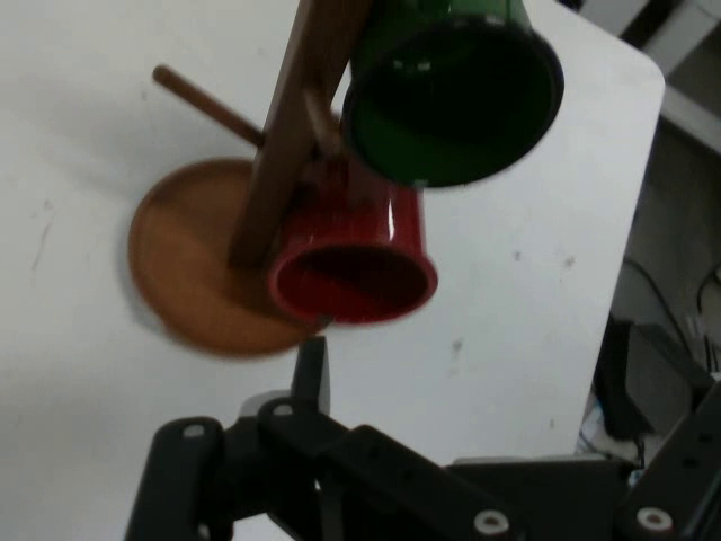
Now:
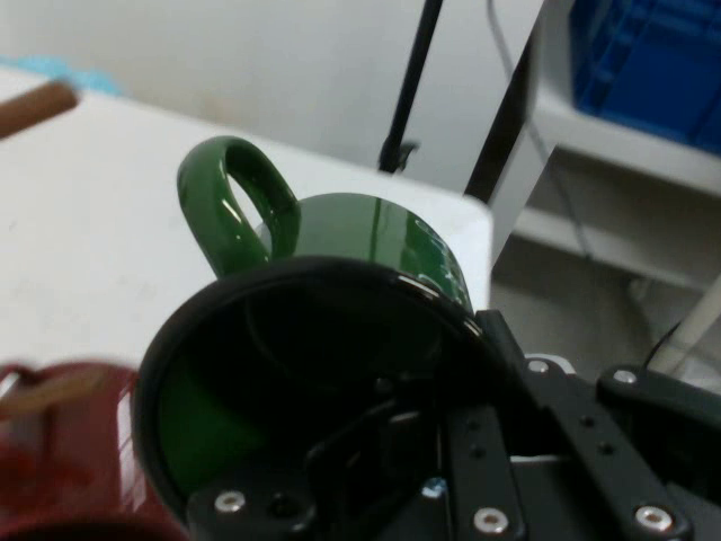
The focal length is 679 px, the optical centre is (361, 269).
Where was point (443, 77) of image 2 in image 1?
out of view
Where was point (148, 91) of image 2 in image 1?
out of view
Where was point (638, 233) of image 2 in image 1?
out of view
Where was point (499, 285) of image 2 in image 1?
hidden
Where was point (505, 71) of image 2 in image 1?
out of view
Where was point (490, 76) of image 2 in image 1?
out of view
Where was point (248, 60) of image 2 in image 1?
out of view
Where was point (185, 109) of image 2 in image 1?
out of view
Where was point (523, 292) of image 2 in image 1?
hidden
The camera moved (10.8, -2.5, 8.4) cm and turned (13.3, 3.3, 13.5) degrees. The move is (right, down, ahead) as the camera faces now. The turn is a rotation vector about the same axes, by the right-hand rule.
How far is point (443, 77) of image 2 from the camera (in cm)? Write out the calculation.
Match in image 1: out of view, so can't triangulate
Depth ≈ 101.9 cm
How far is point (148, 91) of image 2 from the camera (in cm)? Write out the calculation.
Match in image 1: out of view, so can't triangulate
Depth ≈ 105.7 cm
